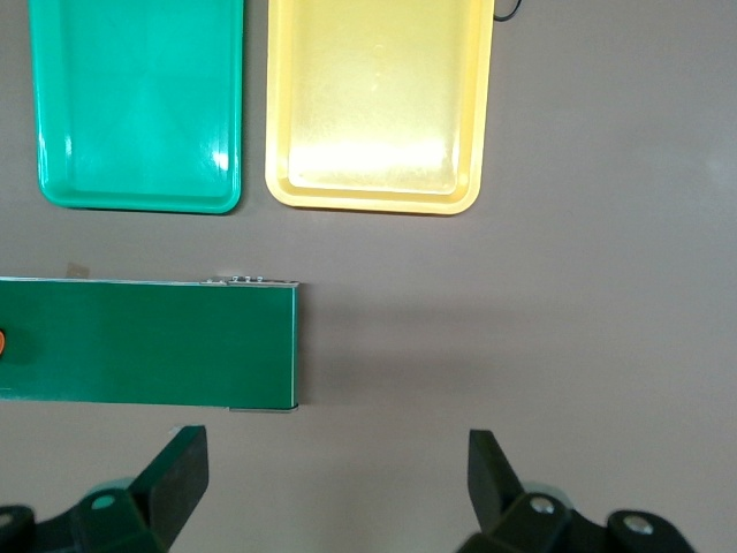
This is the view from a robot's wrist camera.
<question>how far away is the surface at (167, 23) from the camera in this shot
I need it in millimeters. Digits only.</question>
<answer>548</answer>
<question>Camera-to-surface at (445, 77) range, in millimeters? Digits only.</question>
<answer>555</answer>
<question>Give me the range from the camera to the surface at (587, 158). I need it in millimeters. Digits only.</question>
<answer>569</answer>
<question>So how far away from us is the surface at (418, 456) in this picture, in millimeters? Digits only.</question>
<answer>621</answer>
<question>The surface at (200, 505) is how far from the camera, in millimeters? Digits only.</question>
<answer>632</answer>
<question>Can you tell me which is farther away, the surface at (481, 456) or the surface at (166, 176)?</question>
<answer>surface at (166, 176)</answer>
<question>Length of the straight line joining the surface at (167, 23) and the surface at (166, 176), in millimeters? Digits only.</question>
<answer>187</answer>
